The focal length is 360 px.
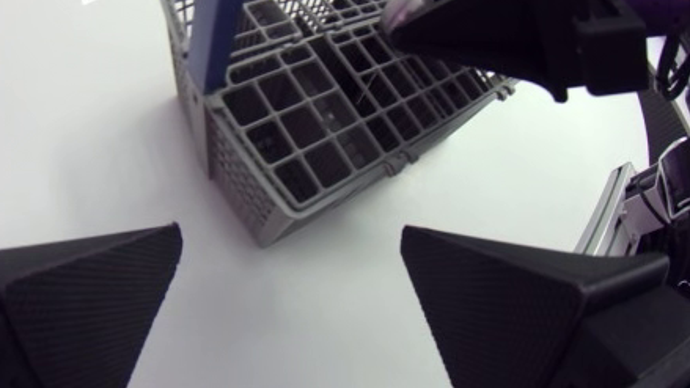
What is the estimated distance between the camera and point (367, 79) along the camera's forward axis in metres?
0.17

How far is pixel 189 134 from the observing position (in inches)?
9.83

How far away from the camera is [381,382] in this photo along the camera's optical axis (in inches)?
9.62

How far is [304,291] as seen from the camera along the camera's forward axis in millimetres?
246

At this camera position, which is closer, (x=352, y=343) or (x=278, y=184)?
(x=278, y=184)

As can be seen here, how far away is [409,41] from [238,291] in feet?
0.62

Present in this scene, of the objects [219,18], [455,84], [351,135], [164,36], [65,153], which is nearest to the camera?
[219,18]

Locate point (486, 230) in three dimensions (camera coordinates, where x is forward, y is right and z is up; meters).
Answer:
(0.315, 0.133, -0.036)

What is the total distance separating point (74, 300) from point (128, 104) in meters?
0.24

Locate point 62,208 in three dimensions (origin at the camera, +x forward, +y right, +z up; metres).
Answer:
(0.199, -0.202, -0.018)

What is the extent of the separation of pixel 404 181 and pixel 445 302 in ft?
0.72

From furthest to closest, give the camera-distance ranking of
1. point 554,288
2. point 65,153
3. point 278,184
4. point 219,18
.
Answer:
point 65,153 → point 278,184 → point 219,18 → point 554,288

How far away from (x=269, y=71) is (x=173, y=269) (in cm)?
10.1

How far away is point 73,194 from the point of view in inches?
8.07

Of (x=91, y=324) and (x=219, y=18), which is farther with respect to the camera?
(x=219, y=18)

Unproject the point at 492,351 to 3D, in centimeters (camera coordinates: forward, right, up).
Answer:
(6.6, 3.2, -3.4)

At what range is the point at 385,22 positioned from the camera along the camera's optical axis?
0.17 meters

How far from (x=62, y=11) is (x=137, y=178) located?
20.8cm

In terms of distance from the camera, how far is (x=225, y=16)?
0.333 feet

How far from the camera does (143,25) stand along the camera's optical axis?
26.1 cm

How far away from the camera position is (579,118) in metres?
0.44

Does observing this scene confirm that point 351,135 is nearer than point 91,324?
No

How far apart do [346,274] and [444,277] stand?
18.0 cm
